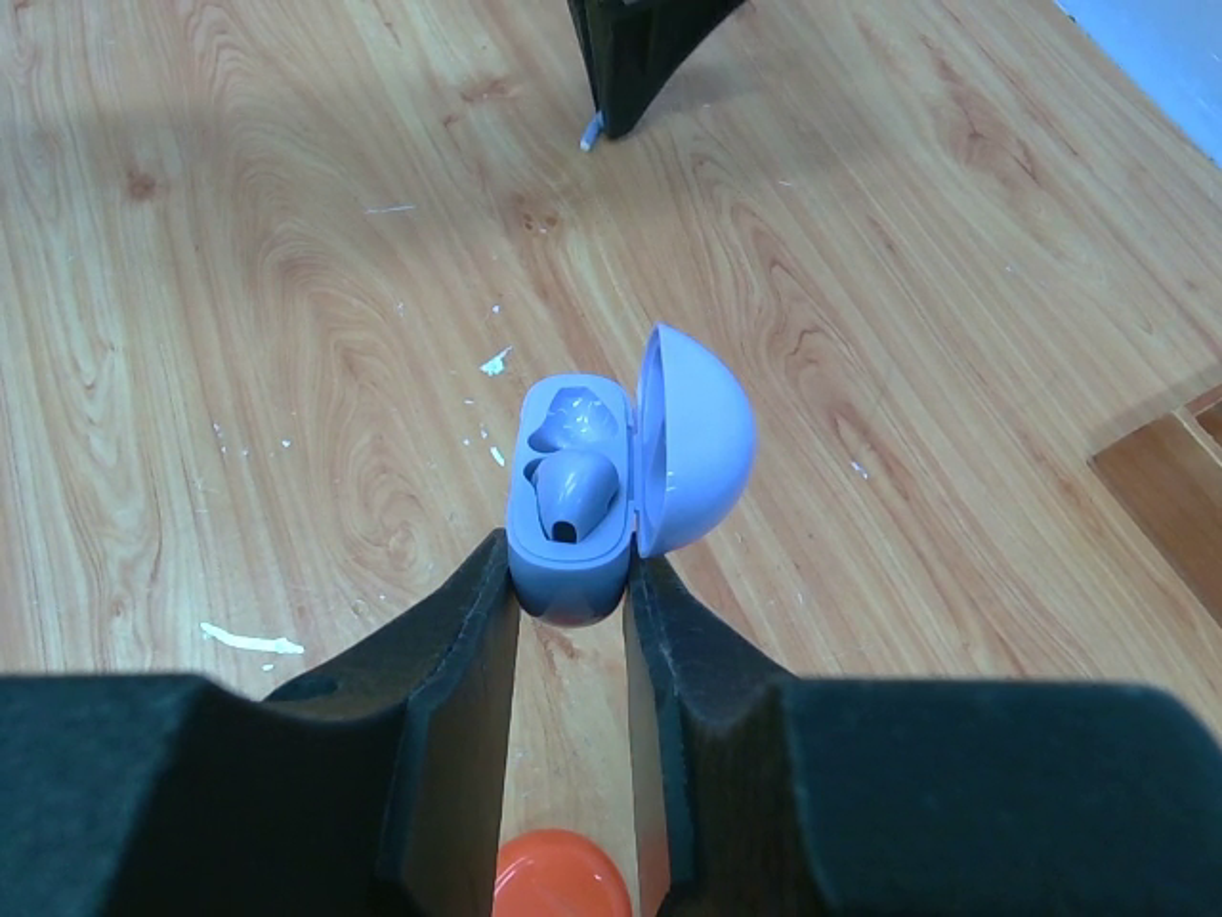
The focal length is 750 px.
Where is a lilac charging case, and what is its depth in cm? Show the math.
Location: (680, 449)
Endpoints: (510, 550), (728, 370)
Span in the image = √((728 - 510)² + (550 - 370)²) = 283 px
Real span ≈ 4.6 cm
Distance = focal length · real span / span in the image = 750 · 4.6 / 283 = 12.2 cm
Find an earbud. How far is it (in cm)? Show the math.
Location: (575, 482)
Endpoints: (574, 449), (574, 543)
Span in the image = 543 - 449 = 94 px
Real span ≈ 1.5 cm
Distance = focal length · real span / span in the image = 750 · 1.5 / 94 = 12.0 cm
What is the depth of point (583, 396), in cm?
13.3
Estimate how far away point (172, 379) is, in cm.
28.1
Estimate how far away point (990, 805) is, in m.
0.031
